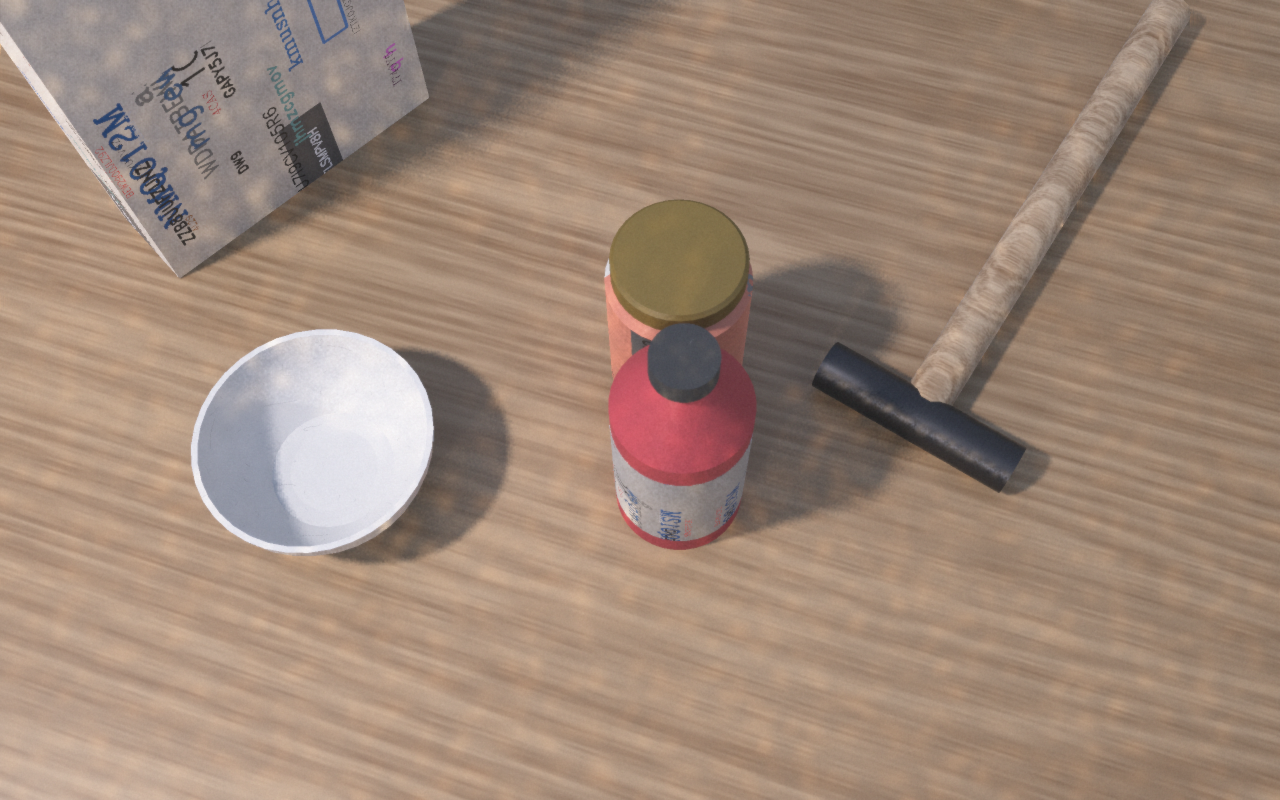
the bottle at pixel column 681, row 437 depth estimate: 20.8 inches
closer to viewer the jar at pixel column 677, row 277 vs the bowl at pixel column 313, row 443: the jar
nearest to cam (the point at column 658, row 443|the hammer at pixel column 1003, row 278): the point at column 658, row 443
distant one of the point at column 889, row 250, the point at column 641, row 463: the point at column 889, row 250
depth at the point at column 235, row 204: 27.4 inches
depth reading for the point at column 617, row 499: 25.1 inches
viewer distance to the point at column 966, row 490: 25.5 inches
